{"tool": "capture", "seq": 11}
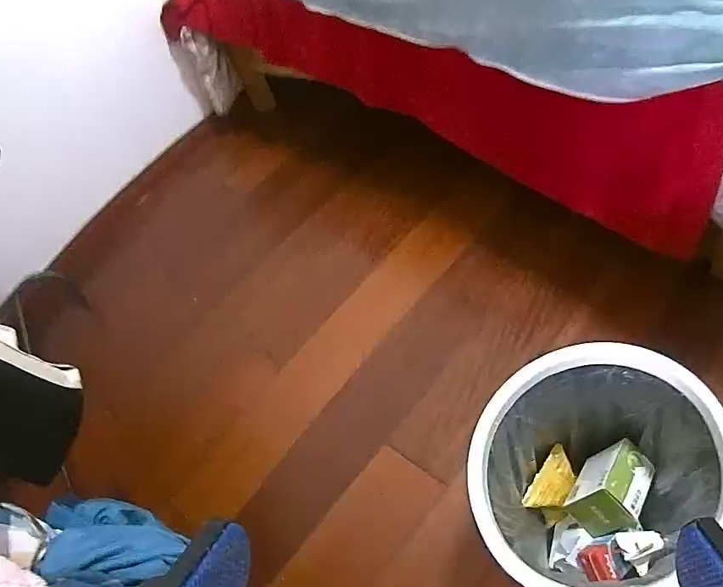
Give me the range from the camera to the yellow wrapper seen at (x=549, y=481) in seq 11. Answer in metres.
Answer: About 0.555 m.
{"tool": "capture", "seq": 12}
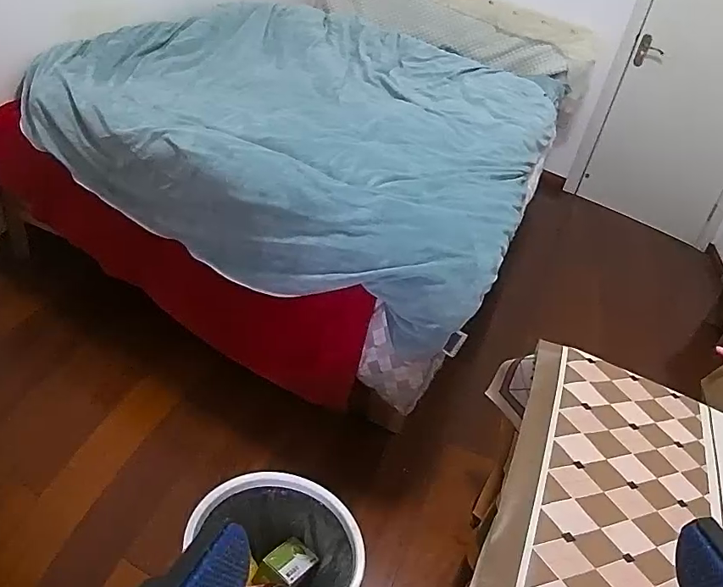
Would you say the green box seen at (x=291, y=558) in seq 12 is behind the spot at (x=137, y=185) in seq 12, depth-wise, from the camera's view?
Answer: No.
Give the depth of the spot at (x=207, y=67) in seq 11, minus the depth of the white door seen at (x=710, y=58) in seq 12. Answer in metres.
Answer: -0.696 m.
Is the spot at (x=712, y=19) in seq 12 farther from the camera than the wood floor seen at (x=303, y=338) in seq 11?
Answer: Yes.
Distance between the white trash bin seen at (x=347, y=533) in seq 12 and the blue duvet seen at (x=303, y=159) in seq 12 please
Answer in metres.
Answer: About 0.665 m.
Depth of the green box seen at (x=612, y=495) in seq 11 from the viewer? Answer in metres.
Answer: About 0.458 m.
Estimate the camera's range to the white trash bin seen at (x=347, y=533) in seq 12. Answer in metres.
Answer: About 0.673 m.
